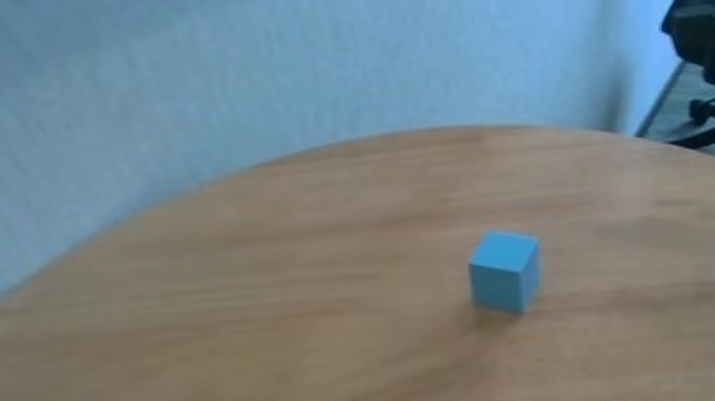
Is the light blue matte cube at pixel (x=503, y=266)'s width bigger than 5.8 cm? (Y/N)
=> N
